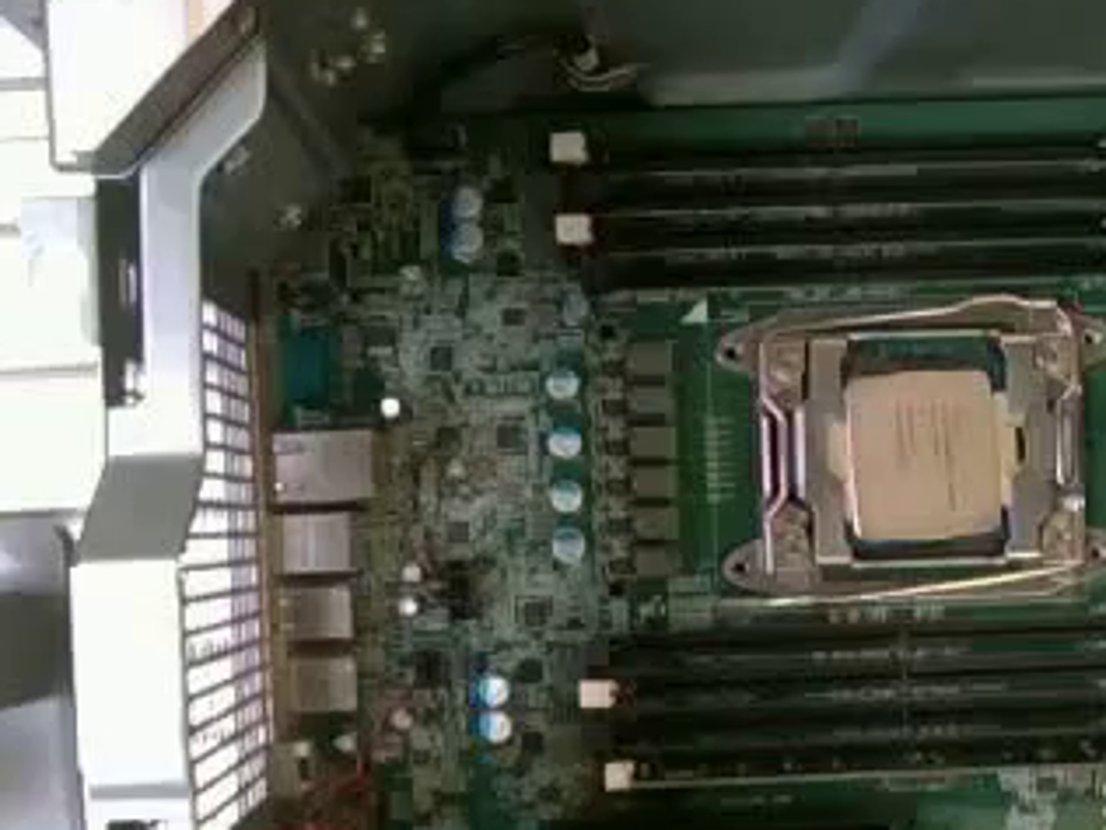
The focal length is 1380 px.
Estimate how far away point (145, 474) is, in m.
0.220
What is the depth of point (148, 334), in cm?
22.3
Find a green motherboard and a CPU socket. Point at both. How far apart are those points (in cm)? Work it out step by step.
Green motherboard: pixel (866, 775), depth ≈ 35.6 cm
CPU socket: pixel (918, 432), depth ≈ 35.0 cm
Offset across the image ≈ 8.9 cm
Depth offset = 35.6 - 35.0 = 0.6 cm
Distance = sqrt(offset across the image^2 + depth offset^2) = sqrt(8.9^2 + 0.6^2) = 8.9 cm
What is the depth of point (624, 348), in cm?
35.8
